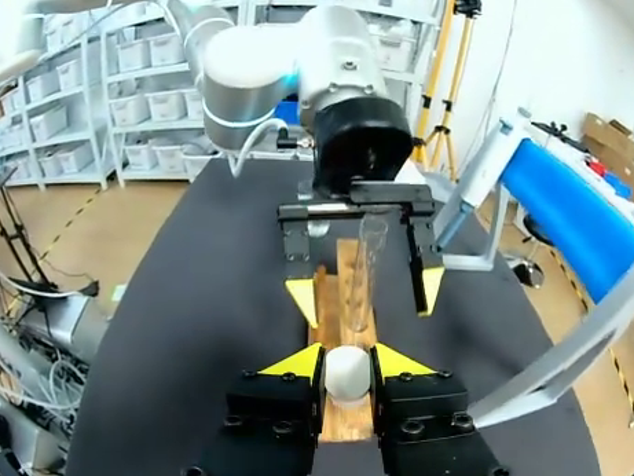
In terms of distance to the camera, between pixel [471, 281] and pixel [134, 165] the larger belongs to pixel [134, 165].
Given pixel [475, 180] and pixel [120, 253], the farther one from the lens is pixel [120, 253].
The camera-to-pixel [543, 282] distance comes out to 5.0 feet.
